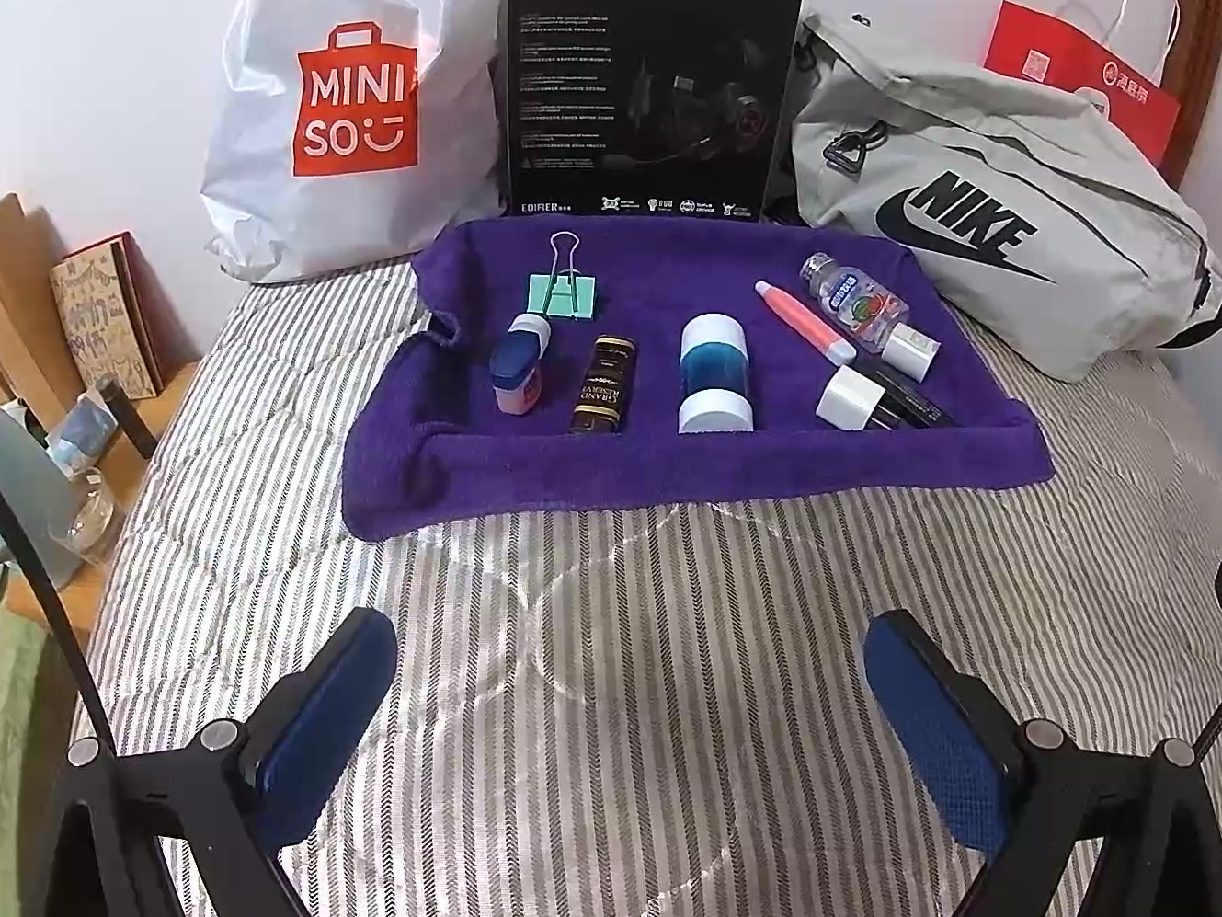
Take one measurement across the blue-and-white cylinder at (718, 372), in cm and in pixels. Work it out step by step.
Physical size ≈ 3.3 cm
Edges: (680, 374), (747, 371)
Size in the image = sqrt((747 - 680)^2 + (374 - 371)^2) = 67 px
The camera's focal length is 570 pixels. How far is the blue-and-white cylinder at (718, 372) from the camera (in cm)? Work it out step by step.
Distance = focal length * physical size / size in the image = 570 * 3.3 / 67 = 28.1 cm
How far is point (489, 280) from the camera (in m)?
0.356
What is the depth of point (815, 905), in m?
0.149
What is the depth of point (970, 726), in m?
0.067
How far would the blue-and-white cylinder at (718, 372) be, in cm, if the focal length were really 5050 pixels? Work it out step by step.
Distance = focal length * physical size / size in the image = 5050 * 3.3 / 67 = 248.7 cm
